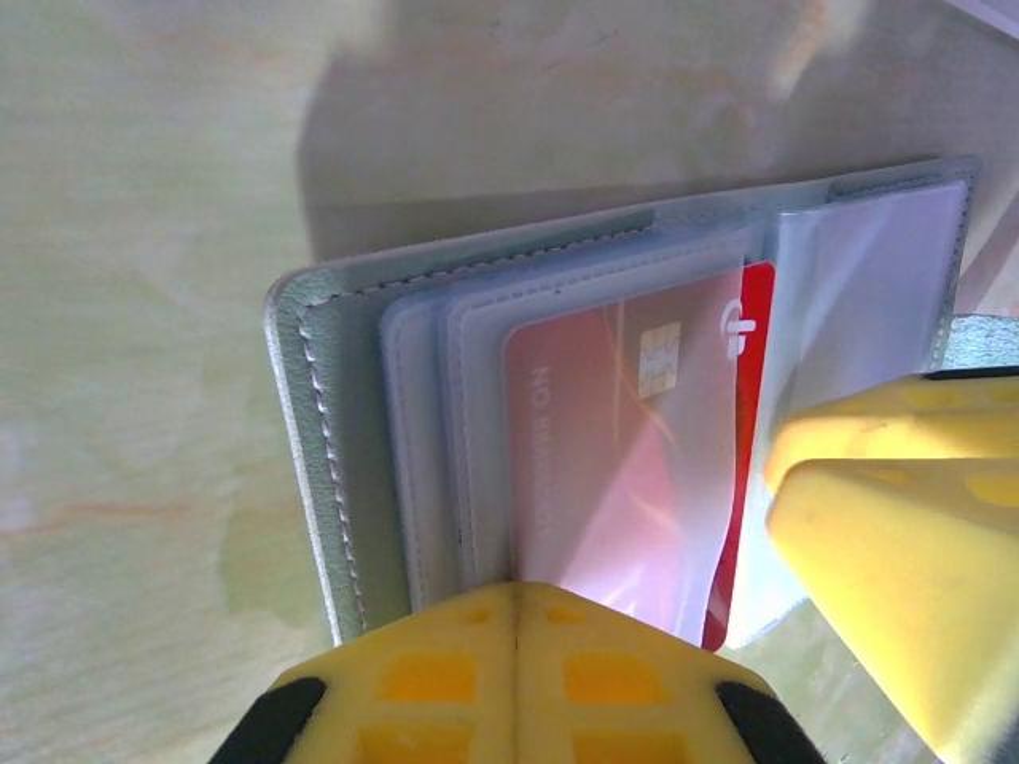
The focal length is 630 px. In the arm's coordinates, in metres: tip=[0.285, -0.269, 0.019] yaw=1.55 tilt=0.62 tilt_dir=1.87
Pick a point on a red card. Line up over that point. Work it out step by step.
Red card: pixel (637, 446)
Going straight down, the gripper lands at: (516, 577)
Offset right in the image ≈ 0.021 m
Offset up in the image ≈ 0.017 m
Image right, in the arm's axes = (cos(yaw), sin(yaw)) = (cos(1.55), sin(1.55)) = (0.021, 1.000)
Image up, in the arm's axes = (-sin(yaw), cos(yaw)) = (-1.000, 0.021)
Move = offset right × image right + offset up × image up = 0.021 × (0.021, 1.000) + 0.017 × (-1.000, 0.021) = (-0.017, 0.021) m
Goal = tip + move = (0.285, -0.269) + (-0.017, 0.021) = (0.268, -0.248) m
Length of the move = √((-0.017)² + 0.021²) = 0.027 m
Lined up before moving (within 0.02 m)? 0.027 ≥ 0.02, so no
